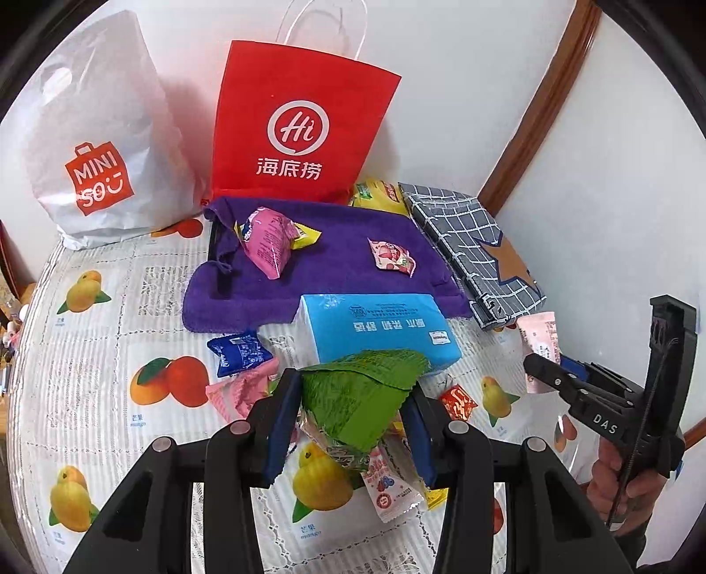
For my depth test, please say which of pixel column 163, row 229 and pixel column 464, row 431 is the farther object.
=> Pixel column 163, row 229
what is distance of pixel column 197, row 492 to the camera
=> 15.4cm
What's the range from the camera to pixel column 463, row 119?
=> 46.4cm
How far does pixel column 562, row 279 lie from the point of view of this shot?
=> 51.9cm
Determine whether pixel column 263, row 229 is positioned at a distance of less than 20cm from the camera. Answer yes or no.
=> No
For the log: distance between pixel column 354, row 117 and pixel column 263, row 229?
=> 20.7cm
Please estimate how far pixel column 562, row 279 lies from pixel column 163, row 229.
=> 83.7cm
Compute the norm of the vector from pixel column 197, row 492 to pixel column 463, row 119.
=> 75.5cm
